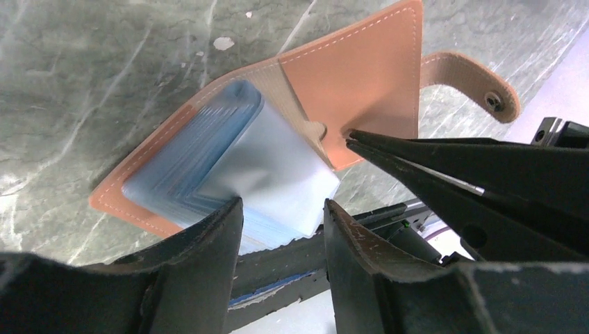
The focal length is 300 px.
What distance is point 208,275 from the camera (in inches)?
3.68

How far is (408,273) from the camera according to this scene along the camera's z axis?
0.204 ft

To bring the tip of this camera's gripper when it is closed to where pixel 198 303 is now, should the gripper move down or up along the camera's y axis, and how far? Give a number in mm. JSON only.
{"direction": "down", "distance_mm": 20}

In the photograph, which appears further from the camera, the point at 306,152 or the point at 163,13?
the point at 306,152

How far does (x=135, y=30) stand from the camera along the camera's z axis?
0.10 m

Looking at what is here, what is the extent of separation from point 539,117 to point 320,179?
48.6 centimetres

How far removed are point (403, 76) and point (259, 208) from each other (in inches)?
3.77

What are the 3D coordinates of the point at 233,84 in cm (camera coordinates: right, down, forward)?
(-2.6, -3.7, 13.0)

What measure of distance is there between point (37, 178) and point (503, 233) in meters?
0.17

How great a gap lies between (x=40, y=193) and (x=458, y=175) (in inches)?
6.38

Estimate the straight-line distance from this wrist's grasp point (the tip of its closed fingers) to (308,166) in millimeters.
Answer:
28

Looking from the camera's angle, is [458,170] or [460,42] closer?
[458,170]

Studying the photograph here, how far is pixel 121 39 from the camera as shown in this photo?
100 mm

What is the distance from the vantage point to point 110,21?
95 mm

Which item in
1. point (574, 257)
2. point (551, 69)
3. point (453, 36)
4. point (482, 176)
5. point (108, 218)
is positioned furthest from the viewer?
point (551, 69)

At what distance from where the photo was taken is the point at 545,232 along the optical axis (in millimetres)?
93

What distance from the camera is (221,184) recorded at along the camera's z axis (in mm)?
134

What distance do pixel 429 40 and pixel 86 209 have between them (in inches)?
8.81

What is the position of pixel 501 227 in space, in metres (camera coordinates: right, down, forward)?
(0.072, 0.020, 0.102)

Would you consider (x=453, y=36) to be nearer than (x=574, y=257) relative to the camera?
No

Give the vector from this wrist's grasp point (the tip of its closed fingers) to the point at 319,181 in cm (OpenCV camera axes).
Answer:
(2.1, -1.0, 2.7)

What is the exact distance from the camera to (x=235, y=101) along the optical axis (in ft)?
0.41

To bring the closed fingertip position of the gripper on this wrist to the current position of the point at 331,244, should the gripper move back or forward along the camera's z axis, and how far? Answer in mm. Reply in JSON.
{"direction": "back", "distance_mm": 35}

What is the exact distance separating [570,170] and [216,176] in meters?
0.12

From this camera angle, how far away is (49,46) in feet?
0.30

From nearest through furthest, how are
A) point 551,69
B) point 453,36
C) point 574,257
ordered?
1. point 574,257
2. point 453,36
3. point 551,69

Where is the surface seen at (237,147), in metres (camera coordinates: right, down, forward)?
(-0.024, -0.009, 0.128)
